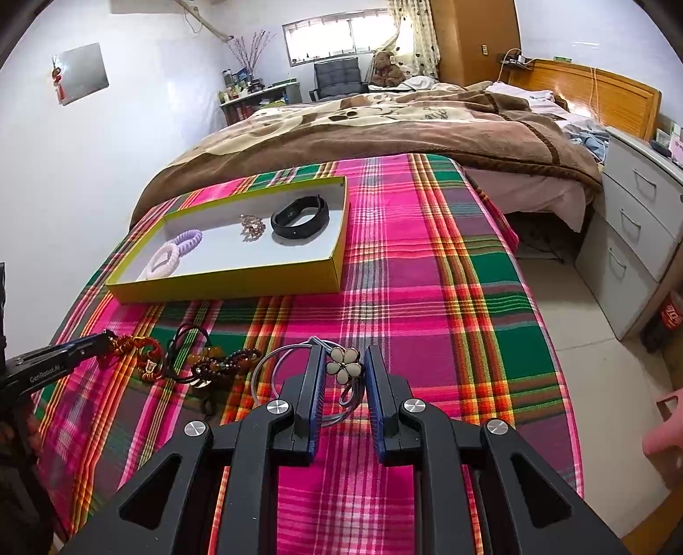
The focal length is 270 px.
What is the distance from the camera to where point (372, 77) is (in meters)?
2.128

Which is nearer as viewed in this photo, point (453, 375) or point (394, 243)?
point (453, 375)

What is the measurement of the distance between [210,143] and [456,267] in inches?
44.39

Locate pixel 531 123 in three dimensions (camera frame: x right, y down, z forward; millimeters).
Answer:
(710, -589, 712)

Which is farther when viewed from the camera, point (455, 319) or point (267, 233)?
point (267, 233)

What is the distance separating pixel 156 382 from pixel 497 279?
0.279 m

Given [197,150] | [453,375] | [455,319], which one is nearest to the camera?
[453,375]

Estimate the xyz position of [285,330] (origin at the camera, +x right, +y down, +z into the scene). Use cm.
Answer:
(-4.0, 3.7, 18.7)

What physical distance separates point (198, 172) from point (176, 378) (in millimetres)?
827

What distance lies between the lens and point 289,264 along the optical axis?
0.188 metres

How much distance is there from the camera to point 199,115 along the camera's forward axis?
187.9 cm

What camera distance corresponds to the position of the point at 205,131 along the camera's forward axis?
1994 millimetres

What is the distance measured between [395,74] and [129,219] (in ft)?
8.363

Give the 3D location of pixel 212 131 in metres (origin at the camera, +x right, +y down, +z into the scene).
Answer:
(-1.219, -1.387, 2.100)

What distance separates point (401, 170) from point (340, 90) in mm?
2463

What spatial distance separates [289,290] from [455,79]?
8.068 feet

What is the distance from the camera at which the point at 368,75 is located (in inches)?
84.70

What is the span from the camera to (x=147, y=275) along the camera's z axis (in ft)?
0.878

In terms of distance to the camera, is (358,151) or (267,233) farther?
(358,151)

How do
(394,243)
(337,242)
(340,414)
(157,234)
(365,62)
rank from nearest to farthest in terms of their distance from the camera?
(340,414)
(337,242)
(394,243)
(157,234)
(365,62)

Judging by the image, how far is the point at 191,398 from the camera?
0.507 feet

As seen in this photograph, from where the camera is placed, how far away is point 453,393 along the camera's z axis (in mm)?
133

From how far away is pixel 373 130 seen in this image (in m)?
0.776
